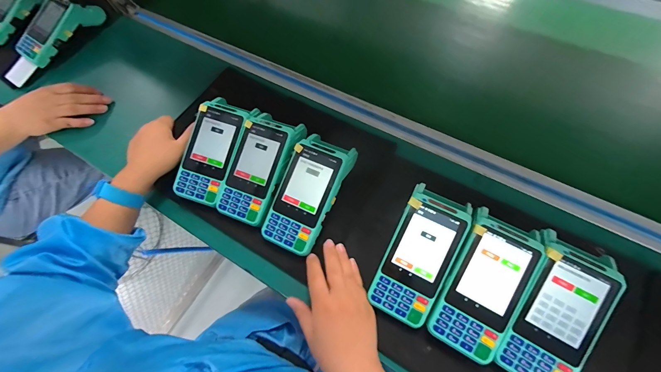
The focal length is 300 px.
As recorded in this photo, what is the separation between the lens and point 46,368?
0.832ft

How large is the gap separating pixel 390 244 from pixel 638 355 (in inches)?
11.73

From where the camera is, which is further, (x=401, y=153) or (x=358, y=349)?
(x=401, y=153)

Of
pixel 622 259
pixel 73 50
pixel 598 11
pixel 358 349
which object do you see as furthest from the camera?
pixel 598 11

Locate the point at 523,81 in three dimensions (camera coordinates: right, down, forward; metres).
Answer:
(0.597, -0.325, 0.914)

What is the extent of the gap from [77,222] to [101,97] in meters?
0.299

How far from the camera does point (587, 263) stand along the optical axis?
0.317 meters

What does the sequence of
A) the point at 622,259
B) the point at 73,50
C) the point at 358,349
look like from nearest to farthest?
the point at 358,349 → the point at 622,259 → the point at 73,50

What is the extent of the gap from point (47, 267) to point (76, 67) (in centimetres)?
48.0

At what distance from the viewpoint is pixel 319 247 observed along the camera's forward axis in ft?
1.333

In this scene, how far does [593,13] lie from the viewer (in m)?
0.774

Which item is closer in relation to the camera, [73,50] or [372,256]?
[372,256]

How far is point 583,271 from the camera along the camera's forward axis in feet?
1.041

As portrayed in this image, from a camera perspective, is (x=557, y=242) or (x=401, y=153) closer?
(x=557, y=242)

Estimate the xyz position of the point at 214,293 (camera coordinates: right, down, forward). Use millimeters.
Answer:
(-436, 405, 1109)

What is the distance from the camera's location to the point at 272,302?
0.530 meters

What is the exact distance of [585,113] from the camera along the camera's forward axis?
854 mm

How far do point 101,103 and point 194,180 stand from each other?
0.299 m

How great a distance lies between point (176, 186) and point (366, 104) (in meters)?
0.344

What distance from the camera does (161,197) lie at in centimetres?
47.7

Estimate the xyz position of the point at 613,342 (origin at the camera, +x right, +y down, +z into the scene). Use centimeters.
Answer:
(33.0, 18.3, 34.4)

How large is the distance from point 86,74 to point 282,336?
65.3 centimetres

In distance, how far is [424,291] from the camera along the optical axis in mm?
349
